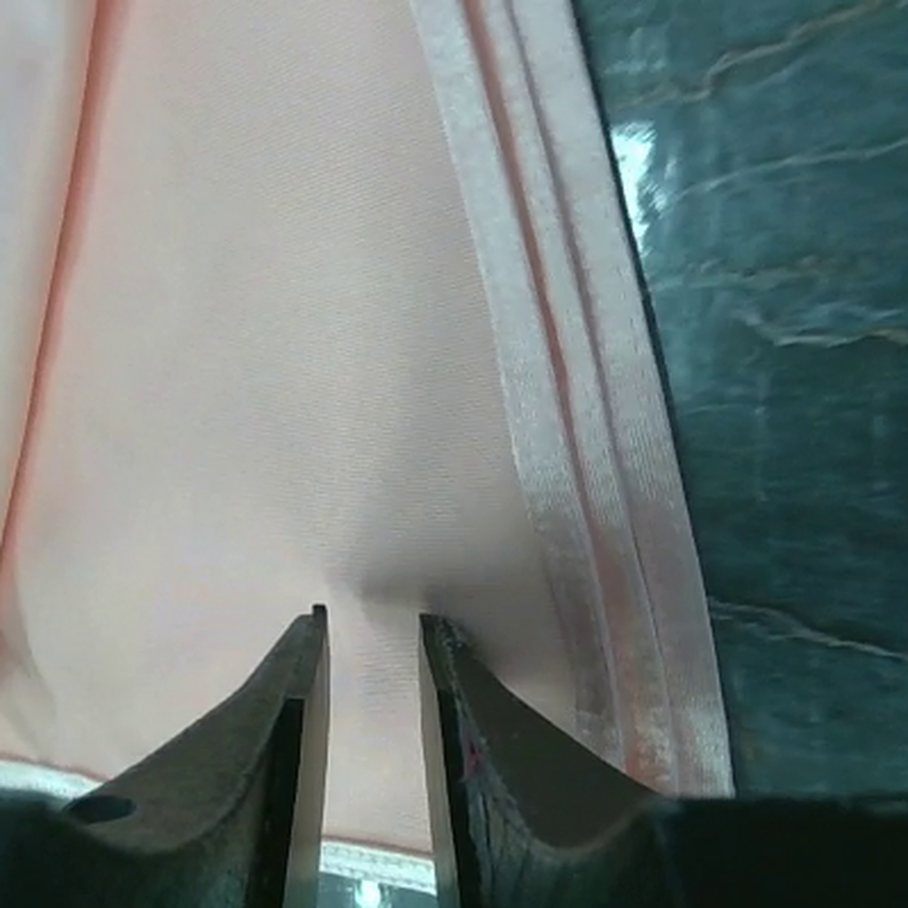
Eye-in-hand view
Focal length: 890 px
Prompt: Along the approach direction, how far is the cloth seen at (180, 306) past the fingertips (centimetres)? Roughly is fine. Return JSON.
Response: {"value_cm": 5}

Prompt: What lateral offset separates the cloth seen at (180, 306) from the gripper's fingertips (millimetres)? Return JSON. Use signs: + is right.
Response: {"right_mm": -35}

